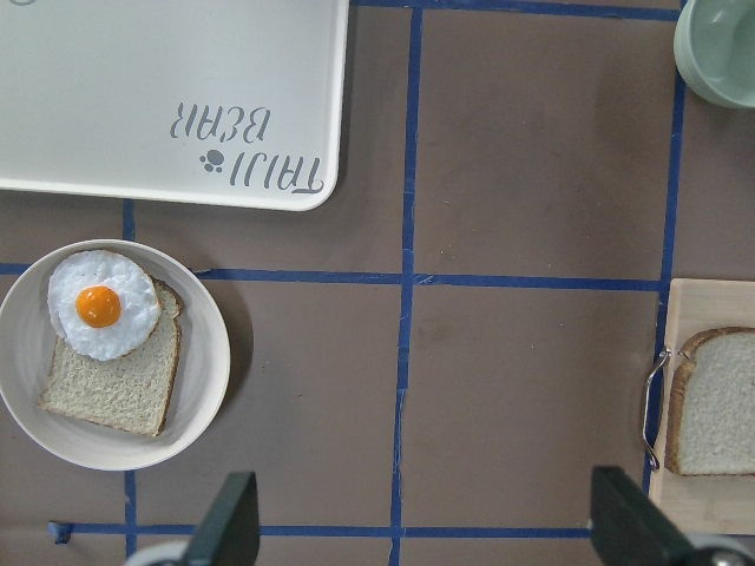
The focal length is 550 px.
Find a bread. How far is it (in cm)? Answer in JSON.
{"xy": [711, 401], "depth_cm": 48.6}
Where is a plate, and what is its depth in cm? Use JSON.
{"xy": [98, 447], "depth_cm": 47.5}
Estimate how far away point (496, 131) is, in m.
0.479
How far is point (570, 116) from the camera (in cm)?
48.0
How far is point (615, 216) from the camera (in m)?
0.490
